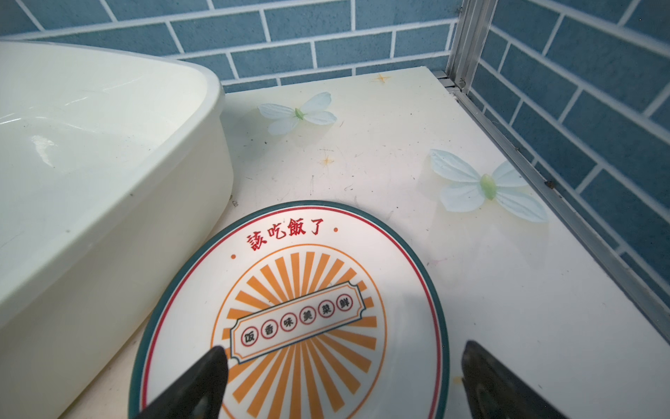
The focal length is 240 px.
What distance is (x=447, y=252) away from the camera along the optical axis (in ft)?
0.602

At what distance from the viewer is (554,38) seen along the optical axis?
26.8 centimetres

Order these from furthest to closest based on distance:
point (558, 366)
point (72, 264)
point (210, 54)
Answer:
1. point (210, 54)
2. point (558, 366)
3. point (72, 264)

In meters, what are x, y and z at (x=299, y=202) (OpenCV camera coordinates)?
(-0.029, -0.005, 0.200)

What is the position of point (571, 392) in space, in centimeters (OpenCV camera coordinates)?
(13.1, 9.5, 12.4)

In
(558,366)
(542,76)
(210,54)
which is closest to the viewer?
(558,366)

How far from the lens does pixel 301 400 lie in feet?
0.425

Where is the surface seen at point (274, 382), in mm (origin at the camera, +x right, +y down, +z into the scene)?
(-35, 95, 135)

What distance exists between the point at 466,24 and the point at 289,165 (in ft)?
1.173

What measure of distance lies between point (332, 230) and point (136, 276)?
0.412 feet

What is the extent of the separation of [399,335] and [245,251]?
124 millimetres

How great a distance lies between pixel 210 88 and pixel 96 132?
0.255m

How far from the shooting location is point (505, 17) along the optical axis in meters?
0.330

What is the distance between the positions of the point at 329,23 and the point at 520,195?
12.97 inches

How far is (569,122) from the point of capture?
25.9cm

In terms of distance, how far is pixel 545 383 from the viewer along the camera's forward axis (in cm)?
12.8

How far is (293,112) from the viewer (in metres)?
0.328

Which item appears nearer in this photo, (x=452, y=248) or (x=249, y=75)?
(x=452, y=248)

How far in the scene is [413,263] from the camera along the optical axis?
16.8 cm

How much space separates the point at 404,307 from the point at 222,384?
0.114 metres

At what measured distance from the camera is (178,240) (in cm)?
15.8

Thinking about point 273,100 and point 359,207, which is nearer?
point 359,207

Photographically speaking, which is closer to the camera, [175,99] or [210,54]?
[175,99]
